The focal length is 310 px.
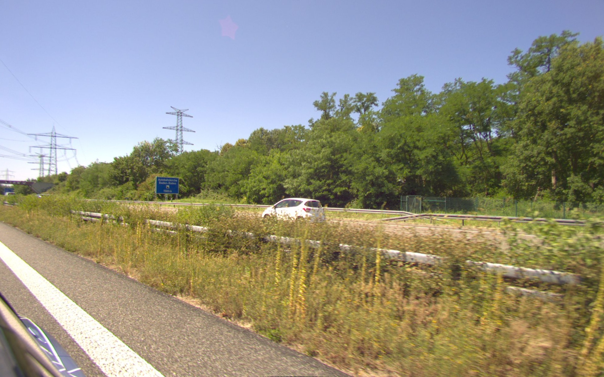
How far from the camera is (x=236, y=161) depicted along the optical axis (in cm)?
5094

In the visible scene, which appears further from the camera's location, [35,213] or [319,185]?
[319,185]

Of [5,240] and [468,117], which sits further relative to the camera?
[468,117]

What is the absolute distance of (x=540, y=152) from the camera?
24.4 m

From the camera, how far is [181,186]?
62.6 m

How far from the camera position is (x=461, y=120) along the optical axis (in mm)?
41591

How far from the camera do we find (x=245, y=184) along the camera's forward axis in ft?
149

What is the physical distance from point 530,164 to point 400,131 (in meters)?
11.9

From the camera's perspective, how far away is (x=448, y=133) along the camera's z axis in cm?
3174

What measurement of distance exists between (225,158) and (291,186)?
26.0 meters

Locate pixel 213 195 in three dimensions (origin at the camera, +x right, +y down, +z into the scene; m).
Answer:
(-15.85, 1.41, 59.48)

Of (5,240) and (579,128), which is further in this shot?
(579,128)

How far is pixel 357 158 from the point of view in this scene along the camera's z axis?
35.3 metres

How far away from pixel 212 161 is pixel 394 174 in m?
43.9

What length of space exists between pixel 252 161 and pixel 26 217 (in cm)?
3609

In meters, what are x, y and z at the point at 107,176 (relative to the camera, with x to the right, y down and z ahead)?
(-46.92, -2.71, 77.53)

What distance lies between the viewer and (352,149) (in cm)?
3688

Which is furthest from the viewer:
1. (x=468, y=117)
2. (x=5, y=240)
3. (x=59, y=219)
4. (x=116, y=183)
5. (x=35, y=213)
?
(x=116, y=183)

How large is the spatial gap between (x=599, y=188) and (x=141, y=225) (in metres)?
33.4

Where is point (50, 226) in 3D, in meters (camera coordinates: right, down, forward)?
(-8.92, 1.36, 11.36)

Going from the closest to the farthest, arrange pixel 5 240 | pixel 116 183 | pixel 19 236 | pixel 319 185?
pixel 5 240, pixel 19 236, pixel 319 185, pixel 116 183

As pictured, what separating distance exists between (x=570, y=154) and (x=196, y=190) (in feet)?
195

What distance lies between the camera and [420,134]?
32827 mm
